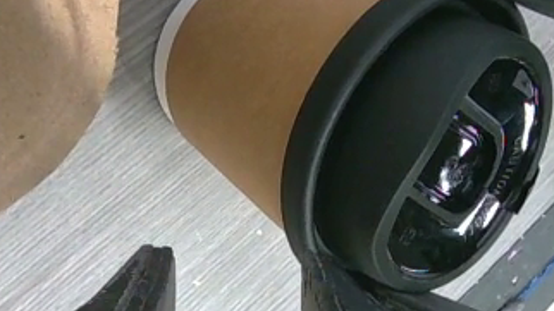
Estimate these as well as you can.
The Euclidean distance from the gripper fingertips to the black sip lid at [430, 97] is 0.056 m.
